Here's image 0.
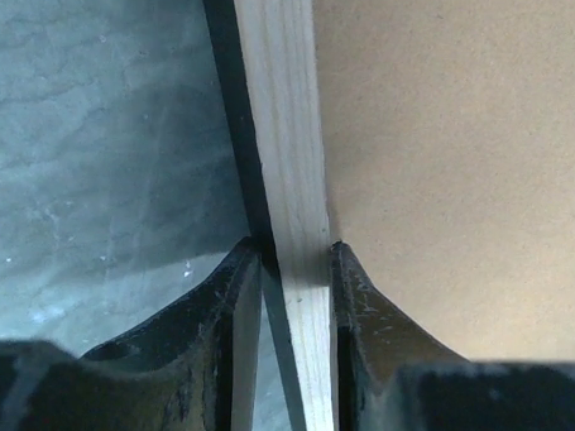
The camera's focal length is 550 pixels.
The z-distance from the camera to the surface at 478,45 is 14.5 centimetres.
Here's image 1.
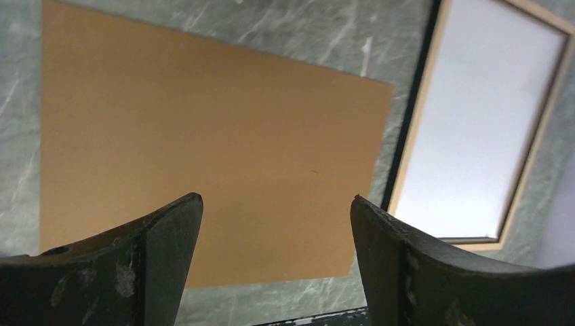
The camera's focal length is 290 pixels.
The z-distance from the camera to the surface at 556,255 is 72.0 centimetres.
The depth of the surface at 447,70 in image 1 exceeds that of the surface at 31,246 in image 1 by 15.2 centimetres.
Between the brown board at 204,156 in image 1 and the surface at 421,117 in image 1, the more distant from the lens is the surface at 421,117 in image 1.
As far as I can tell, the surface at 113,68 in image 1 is 29.0 centimetres from the camera.
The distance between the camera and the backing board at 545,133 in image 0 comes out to 18.2 centimetres.
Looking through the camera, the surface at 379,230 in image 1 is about 10.2 centimetres away.
